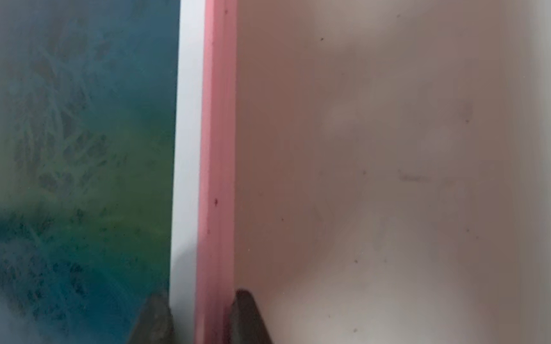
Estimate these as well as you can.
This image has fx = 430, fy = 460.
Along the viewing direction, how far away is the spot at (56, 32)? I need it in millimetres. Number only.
142
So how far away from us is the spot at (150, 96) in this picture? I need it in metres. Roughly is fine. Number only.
0.11
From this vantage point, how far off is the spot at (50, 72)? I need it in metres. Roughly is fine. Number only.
0.14
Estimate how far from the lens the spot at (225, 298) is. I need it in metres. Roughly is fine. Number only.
0.09
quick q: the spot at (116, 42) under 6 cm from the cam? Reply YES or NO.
NO
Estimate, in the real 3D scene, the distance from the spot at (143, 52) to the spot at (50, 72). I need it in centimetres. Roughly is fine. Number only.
6
